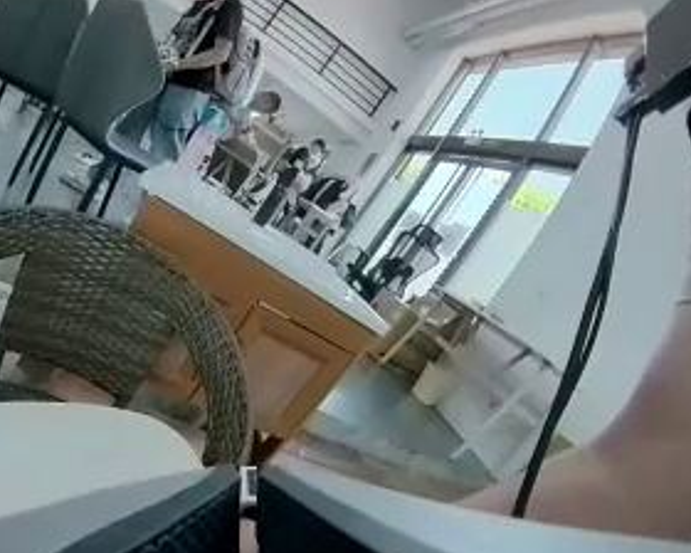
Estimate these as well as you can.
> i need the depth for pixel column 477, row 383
250.9 cm.
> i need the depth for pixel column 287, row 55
571.5 cm.
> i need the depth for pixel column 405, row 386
276.2 cm.
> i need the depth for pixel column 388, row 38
602.7 cm.
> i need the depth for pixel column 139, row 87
85.4 cm.
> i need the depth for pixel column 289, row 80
583.6 cm.
